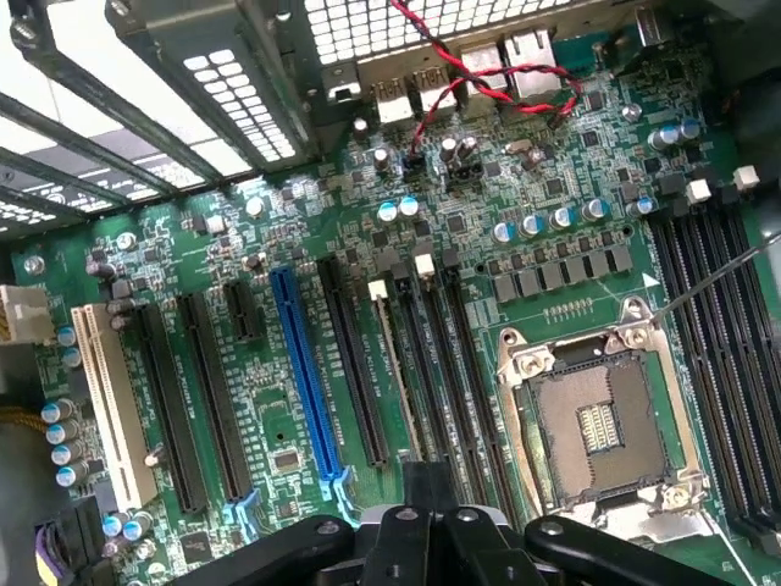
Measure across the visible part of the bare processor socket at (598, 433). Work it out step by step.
Real span ≈ 7.6 cm
Endpoints: (517, 454), (685, 411)
Span in the image = √((685 - 517)² + (454 - 411)²) = 173 px
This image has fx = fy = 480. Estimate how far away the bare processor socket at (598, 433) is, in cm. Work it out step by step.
Depth = focal length × real span / span in the image = 480 × 7.6 / 173 = 21.1 cm
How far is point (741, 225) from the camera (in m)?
0.205
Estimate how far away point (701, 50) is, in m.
0.211
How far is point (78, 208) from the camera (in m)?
0.199
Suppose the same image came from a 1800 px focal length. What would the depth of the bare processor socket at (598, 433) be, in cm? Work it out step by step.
Depth = focal length × real span / span in the image = 1800 × 7.6 / 173 = 79.1 cm
